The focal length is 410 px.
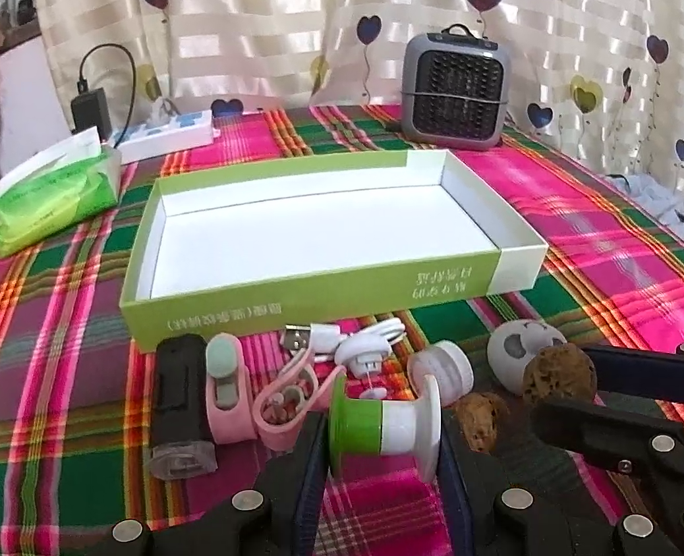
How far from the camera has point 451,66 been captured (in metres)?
0.380

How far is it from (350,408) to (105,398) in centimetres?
14.1

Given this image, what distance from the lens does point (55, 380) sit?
0.181m

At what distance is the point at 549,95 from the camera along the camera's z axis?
0.570m

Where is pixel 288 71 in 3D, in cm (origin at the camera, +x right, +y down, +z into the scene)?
(-8.0, -29.0, 51.4)

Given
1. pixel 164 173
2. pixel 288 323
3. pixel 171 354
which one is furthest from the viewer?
pixel 164 173

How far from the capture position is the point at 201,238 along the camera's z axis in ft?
0.916

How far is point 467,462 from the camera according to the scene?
0.085 metres

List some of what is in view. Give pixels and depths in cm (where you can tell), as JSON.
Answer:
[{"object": "white cap", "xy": [443, 369]}, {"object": "green tissue pack", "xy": [54, 197], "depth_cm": 28.8}, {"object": "power strip", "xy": [169, 135], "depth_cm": 41.9}, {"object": "white cable", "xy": [360, 342]}, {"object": "black charger", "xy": [91, 109], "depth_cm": 38.3}, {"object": "grey face-egg", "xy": [522, 346], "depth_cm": 17.9}]

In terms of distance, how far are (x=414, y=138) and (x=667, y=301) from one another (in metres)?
0.314

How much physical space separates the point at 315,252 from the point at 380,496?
0.163 meters

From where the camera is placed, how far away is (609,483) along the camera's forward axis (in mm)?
137

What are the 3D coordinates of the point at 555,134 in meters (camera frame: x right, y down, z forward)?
(0.368, -0.264, 0.616)

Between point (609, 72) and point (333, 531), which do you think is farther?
point (609, 72)

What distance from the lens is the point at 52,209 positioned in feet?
0.930

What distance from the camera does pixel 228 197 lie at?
0.307 m

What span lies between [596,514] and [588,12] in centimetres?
74.7

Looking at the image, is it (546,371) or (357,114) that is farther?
(357,114)
